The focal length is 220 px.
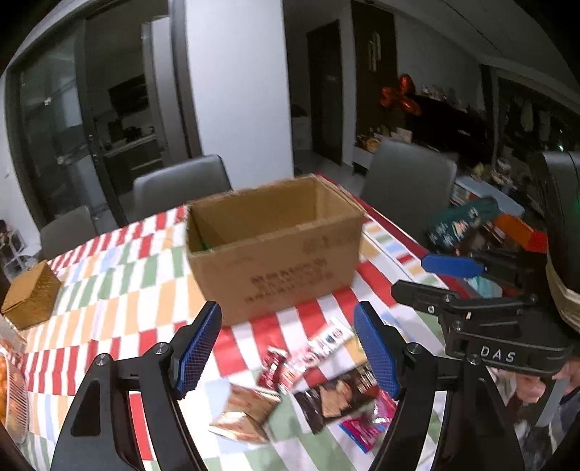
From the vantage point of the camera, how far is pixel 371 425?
7.01 inches

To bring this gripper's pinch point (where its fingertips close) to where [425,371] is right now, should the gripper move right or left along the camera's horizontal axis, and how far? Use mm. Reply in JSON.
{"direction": "right", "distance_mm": 49}

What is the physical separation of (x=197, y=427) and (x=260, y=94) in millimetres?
1500

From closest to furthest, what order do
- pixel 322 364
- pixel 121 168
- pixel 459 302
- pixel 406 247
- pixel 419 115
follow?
pixel 459 302, pixel 322 364, pixel 406 247, pixel 419 115, pixel 121 168

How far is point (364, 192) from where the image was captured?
2.986 ft

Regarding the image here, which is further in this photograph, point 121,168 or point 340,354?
point 121,168

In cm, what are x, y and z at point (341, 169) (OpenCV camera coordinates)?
(71.6, -102.1, 278.4)

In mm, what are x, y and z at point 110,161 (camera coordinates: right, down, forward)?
(-2633, -1259, 2346)

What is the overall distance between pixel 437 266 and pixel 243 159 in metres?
1.406

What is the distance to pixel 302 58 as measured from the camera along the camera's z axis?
254.2 centimetres

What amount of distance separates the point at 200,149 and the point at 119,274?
105.2cm

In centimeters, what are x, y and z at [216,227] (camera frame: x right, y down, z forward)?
(-12.2, -3.2, 36.9)

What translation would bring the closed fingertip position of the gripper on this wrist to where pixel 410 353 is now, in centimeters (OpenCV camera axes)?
(4.7, 0.6, -6.3)

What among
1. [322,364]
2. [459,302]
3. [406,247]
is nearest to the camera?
[459,302]

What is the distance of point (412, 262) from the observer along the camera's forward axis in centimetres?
40.0

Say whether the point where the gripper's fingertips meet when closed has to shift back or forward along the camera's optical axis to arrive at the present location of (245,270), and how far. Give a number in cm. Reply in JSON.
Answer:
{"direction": "forward", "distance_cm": 12.9}

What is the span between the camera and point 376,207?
2.860 ft

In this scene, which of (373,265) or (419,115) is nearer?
(373,265)

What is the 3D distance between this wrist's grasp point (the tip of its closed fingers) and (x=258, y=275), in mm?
145

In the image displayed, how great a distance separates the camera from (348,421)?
0.642ft

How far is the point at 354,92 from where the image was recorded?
1990mm

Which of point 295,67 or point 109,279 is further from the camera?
point 295,67

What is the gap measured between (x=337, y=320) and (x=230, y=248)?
0.185 metres

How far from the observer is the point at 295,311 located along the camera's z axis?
0.340 meters

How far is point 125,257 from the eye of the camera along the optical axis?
47.1cm

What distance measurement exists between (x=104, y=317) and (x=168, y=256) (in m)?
0.210

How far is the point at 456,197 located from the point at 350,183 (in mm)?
1219
